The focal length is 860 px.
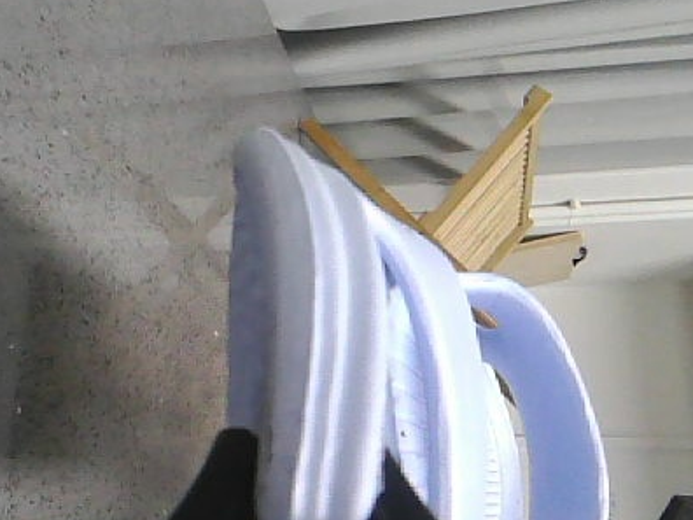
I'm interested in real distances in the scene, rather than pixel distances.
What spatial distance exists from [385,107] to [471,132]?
5.21 inches

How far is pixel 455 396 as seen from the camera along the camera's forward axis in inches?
6.04

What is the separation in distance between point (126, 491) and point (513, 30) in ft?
2.09

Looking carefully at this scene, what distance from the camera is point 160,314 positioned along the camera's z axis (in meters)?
0.52

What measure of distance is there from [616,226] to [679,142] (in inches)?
11.97

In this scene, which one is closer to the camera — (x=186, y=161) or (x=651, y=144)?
(x=186, y=161)

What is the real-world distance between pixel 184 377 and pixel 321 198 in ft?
1.53

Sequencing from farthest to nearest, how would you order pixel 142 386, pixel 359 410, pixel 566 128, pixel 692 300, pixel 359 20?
1. pixel 692 300
2. pixel 566 128
3. pixel 359 20
4. pixel 142 386
5. pixel 359 410

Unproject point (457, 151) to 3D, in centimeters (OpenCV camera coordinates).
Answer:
(15.2, -14.9, 118.8)

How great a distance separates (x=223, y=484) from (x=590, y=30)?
879 mm

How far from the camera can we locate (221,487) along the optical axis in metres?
0.09

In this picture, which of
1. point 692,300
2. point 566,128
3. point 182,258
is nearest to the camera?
point 182,258

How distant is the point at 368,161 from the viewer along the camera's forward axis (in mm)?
1223

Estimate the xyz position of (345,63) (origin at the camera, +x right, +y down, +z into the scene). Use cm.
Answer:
(-0.1, -21.8, 95.7)

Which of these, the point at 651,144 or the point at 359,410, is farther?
the point at 651,144

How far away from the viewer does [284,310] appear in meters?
0.10

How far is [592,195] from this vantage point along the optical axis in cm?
135.1

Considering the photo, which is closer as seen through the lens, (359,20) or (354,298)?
(354,298)

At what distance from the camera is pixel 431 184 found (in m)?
1.29

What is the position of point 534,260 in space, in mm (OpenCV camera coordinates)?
(345, 0, 1609)

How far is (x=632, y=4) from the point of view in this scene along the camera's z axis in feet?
2.85

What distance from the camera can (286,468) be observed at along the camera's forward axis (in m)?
0.09

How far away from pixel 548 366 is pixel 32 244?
0.24 meters
